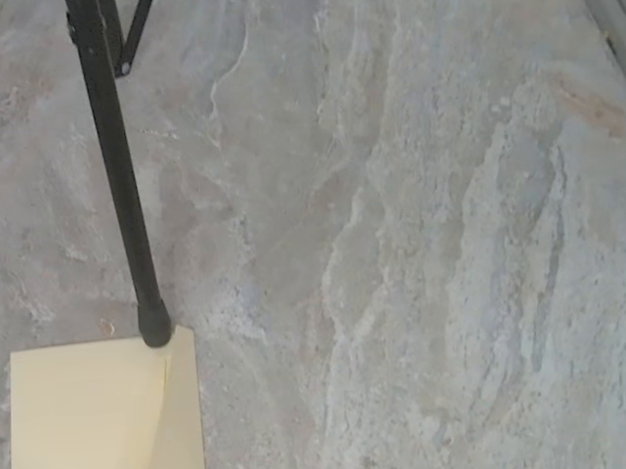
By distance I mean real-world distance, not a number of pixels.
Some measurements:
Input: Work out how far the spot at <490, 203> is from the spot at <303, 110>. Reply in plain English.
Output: Straight-line distance, the spot at <490, 203> to the spot at <303, 110>: 12.8 cm.
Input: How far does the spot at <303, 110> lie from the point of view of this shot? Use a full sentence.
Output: The spot at <303, 110> is at a depth of 45.4 cm.
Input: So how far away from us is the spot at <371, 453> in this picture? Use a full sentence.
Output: The z-distance from the camera to the spot at <371, 453> is 36.0 cm.
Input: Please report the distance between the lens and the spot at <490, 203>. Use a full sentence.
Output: From the look of it, the spot at <490, 203> is 43.6 cm from the camera.
